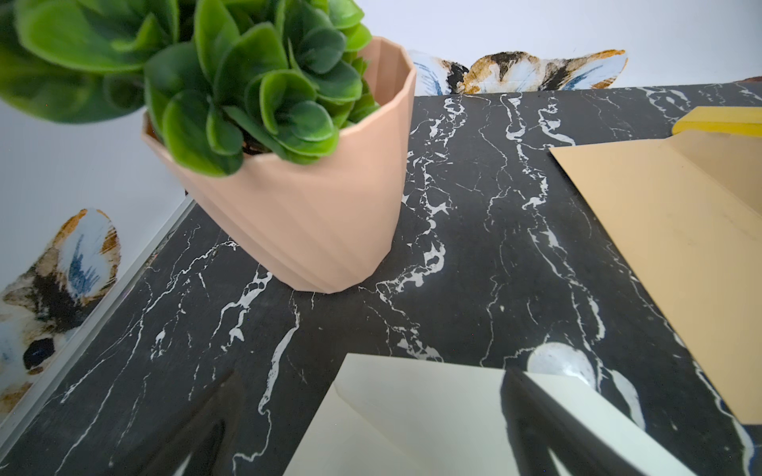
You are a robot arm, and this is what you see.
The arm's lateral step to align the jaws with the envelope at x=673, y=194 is 24.3cm to the right.
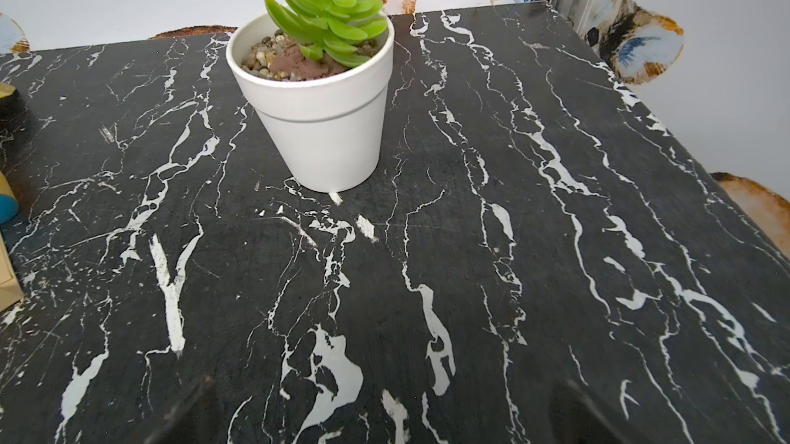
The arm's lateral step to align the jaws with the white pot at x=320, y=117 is 3.5cm to the left.
